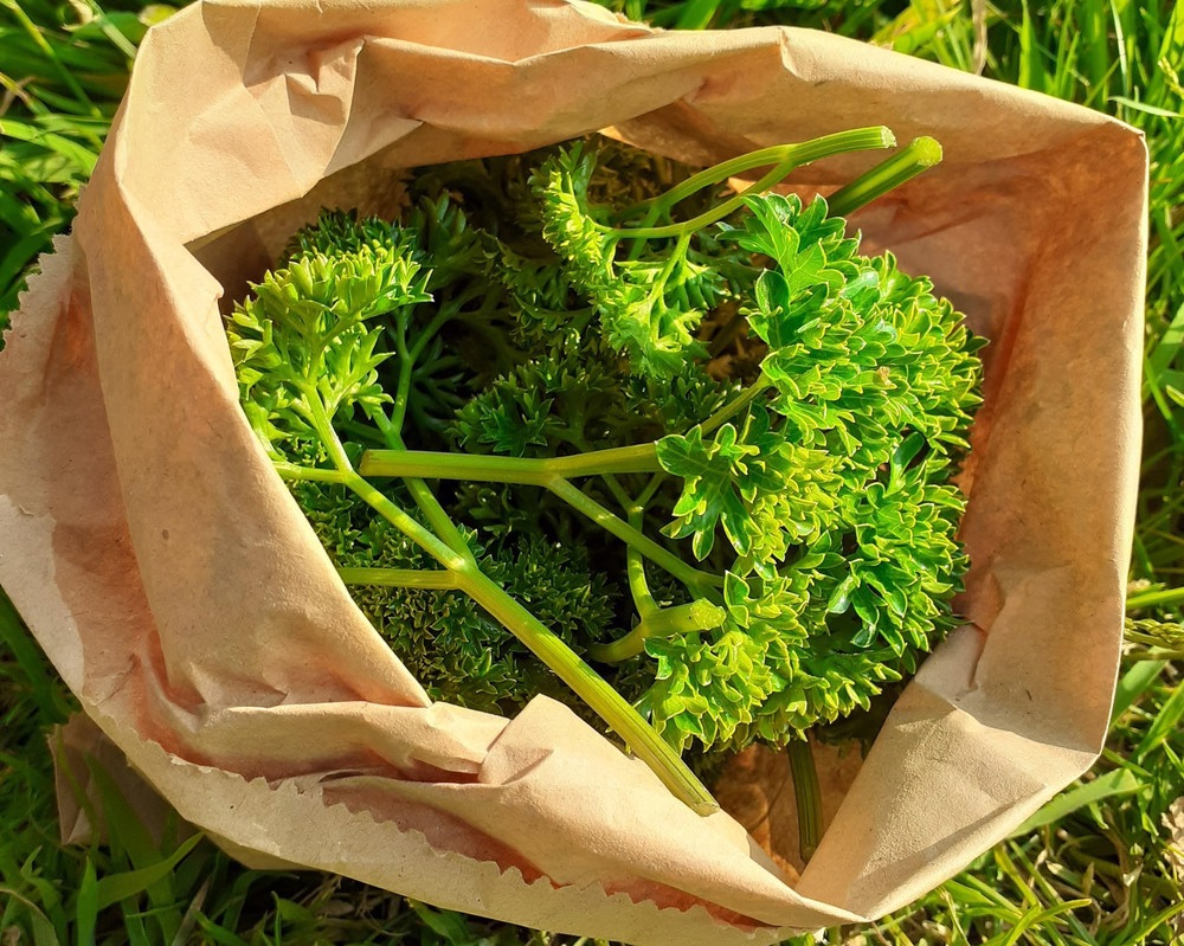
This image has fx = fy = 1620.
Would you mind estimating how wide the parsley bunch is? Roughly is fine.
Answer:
About 15 cm.
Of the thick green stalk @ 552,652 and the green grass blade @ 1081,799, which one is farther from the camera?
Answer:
The green grass blade.
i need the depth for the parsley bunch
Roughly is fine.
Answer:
About 35 cm.
